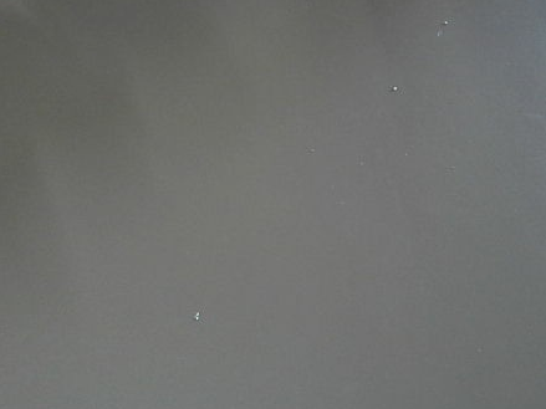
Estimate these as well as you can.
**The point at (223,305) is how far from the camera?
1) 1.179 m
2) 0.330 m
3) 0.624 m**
2)

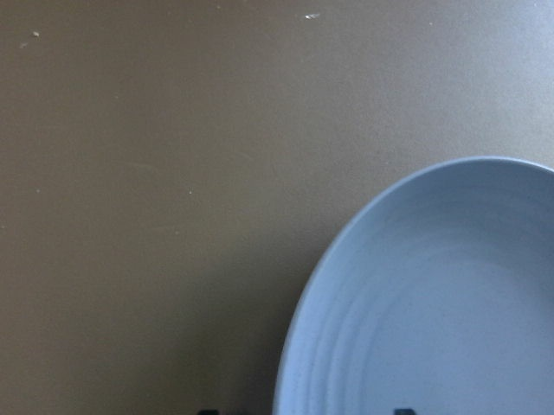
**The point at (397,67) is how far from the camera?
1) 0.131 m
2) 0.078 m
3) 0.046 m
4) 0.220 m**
4)

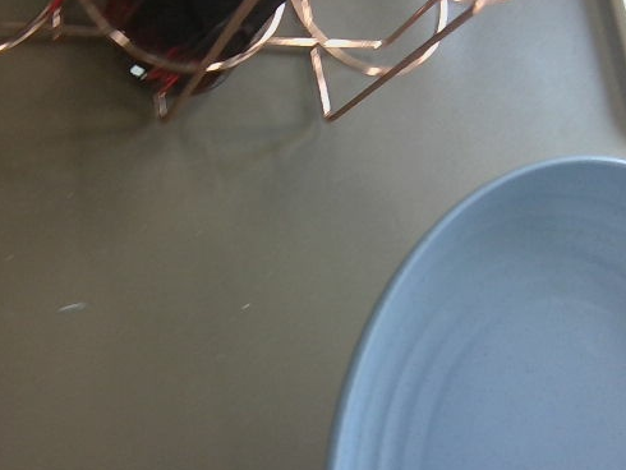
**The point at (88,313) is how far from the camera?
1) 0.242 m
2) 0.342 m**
1)

